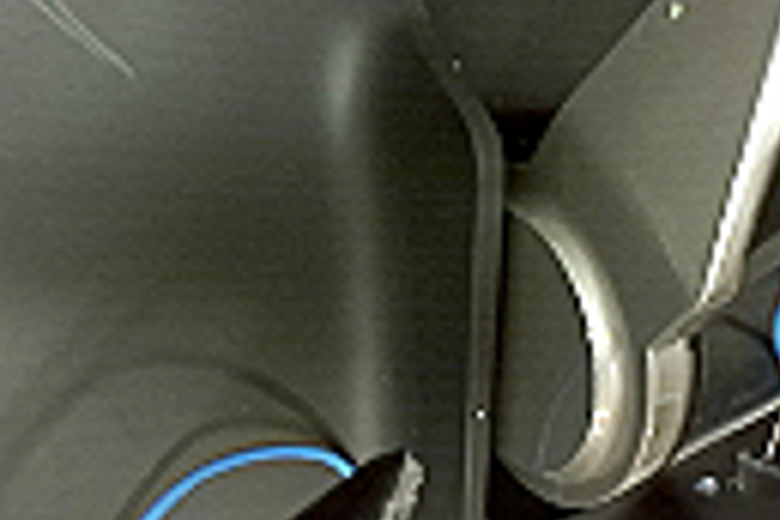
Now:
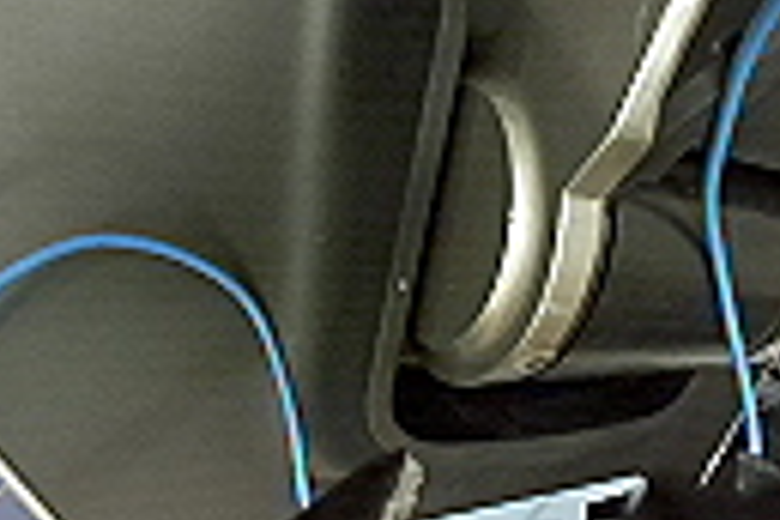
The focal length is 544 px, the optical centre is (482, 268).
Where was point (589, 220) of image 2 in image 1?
[675, 360]
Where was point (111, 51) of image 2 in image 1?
[151, 265]
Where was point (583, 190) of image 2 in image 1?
[667, 340]
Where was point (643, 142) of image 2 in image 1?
[728, 290]
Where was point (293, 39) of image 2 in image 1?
[322, 191]
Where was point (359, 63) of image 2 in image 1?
[395, 202]
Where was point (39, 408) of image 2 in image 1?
out of view
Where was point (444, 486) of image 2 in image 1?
out of view
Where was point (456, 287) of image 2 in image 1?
[539, 417]
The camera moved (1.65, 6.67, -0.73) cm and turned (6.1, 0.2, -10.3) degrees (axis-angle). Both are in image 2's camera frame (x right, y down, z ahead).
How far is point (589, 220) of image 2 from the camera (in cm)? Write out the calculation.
In image 1: (675, 360)
Lens distortion: small
Without the rotation = (675, 360) rotated by (-6.1, -0.2, 10.3) degrees = (653, 455)
Disparity in y = 455 − 220 = 235 px
Pixels from centre = 455 − 268 = 187 px
Depth = (focal length × move down − pixels from centre × move ahead) / disparity = (544 × 6.67 − 187 × (-0.73)) / 235 = (3628.48 − (-136.51)) / 235 = 3764.99 / 235 = 16.0 cm
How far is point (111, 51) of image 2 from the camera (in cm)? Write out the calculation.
In image 1: (151, 265)
Lens distortion: small
Without the rotation = (151, 265) rotated by (-6.1, -0.2, 10.3) degrees = (149, 263)
Disparity in y = 263 − 51 = 212 px
Pixels from centre = 263 − 268 = -5 px
Depth = (focal length × move down − pixels from centre × move ahead) / disparity = (544 × 6.67 − (-5) × (-0.73)) / 212 = (3628.48 − 3.65) / 212 = 3624.83 / 212 = 17.1 cm
